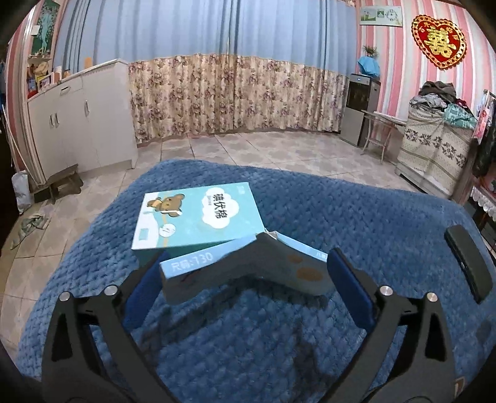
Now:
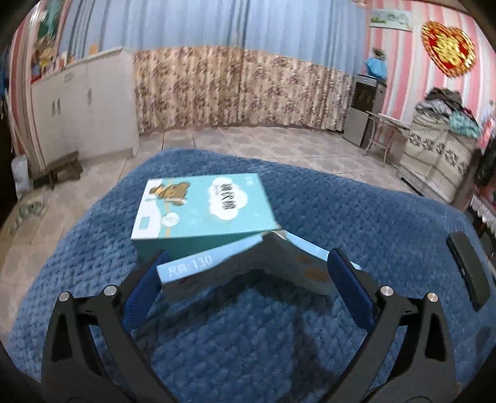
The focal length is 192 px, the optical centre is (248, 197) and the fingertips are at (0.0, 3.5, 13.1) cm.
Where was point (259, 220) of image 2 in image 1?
[251, 227]
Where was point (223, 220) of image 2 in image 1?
[216, 228]
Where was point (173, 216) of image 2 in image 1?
[169, 226]
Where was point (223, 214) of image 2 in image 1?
[216, 223]
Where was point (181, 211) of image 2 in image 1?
[177, 222]
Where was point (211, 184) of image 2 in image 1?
[204, 195]
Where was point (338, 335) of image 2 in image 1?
[332, 334]
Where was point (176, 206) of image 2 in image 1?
[172, 217]
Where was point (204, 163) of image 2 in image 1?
[199, 173]
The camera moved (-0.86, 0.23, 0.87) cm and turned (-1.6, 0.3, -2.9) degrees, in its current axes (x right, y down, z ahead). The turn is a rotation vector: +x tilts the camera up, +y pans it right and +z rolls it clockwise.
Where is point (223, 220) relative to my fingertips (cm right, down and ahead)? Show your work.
Match in image 1: (216, 228)
Lens distortion: small
With the camera's turn undone = (216, 228) rotated by (1.6, -0.3, 2.9) degrees = (214, 221)
Parallax in x = 214 − 223 = -9 px, too small to triangulate
Depth ≈ 13.8 cm
Right of the camera = (x − centre x) × depth / focal length = (223 − 248) × 13.8 / 192 = -1.8 cm
Down from the camera = (y − centre y) × depth / focal length = (220 − 197) × 13.8 / 192 = 1.7 cm
Offset = (right, down, depth) − fingertips = (-1.8, 1.7, 13.8) − (0.0, 3.5, 13.1) = (-1.8, -1.8, 0.7) cm
Between the fingers? maybe
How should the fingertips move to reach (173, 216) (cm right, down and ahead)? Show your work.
Match in image 1: (169, 226)
Lens distortion: small
With the camera's turn undone = (169, 226) rotated by (1.6, -0.3, 2.9) degrees = (167, 217)
Parallax in x = 167 − 173 = -6 px, too small to triangulate
Depth ≈ 13.6 cm
Right of the camera ≈ -5.6 cm
Down from the camera ≈ 1.4 cm
Offset = (right, down, depth) − fingertips = (-5.6, 1.4, 13.6) − (0.0, 3.5, 13.1) = (-5.6, -2.1, 0.5) cm
Between the fingers? no
